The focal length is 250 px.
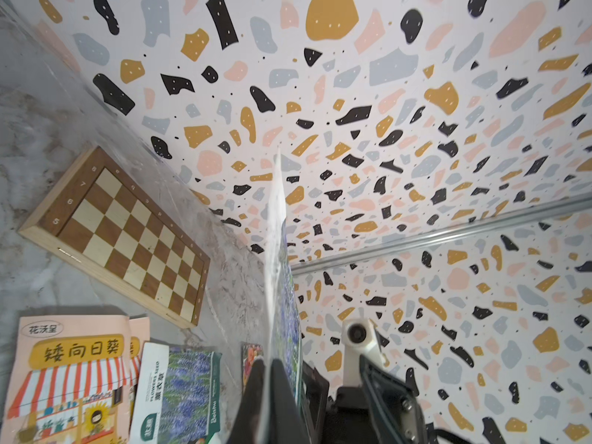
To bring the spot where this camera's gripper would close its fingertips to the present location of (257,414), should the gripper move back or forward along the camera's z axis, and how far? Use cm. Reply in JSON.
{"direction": "back", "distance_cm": 2.8}

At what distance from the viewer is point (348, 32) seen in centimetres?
35.6

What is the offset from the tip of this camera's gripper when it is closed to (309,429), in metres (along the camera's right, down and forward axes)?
(0.021, 0.118, 0.123)

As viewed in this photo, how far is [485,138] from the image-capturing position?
55.8cm

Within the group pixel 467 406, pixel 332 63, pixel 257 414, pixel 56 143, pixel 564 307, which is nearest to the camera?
pixel 257 414

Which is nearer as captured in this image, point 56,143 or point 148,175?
point 56,143

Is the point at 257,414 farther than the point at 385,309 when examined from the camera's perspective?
No

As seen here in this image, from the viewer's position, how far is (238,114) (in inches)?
16.43

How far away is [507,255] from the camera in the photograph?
0.80 m

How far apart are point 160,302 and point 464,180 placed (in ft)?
2.32

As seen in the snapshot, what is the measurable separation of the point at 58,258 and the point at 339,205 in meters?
0.56

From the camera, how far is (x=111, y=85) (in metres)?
0.35

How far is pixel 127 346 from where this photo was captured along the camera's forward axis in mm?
275

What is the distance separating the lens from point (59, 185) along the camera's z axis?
23.8 centimetres

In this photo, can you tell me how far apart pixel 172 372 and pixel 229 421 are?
184 millimetres

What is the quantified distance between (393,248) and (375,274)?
101 millimetres

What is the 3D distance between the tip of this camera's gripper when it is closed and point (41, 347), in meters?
0.24

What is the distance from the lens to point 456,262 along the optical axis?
816 mm

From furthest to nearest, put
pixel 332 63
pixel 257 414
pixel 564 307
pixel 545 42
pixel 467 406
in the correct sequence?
pixel 564 307 → pixel 467 406 → pixel 545 42 → pixel 332 63 → pixel 257 414

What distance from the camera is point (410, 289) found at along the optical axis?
808 mm

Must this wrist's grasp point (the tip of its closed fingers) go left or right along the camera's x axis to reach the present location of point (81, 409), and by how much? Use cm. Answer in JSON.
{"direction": "left", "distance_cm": 19.7}

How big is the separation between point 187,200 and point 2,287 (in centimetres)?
30.4

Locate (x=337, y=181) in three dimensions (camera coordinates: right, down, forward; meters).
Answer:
(0.092, -0.085, 0.585)

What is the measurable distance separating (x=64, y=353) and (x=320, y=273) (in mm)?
750

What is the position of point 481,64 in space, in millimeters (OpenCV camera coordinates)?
(285, -229, 429)

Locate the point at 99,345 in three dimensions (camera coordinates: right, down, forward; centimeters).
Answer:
(-20.9, 12.2, 24.1)

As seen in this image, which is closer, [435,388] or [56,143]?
[56,143]
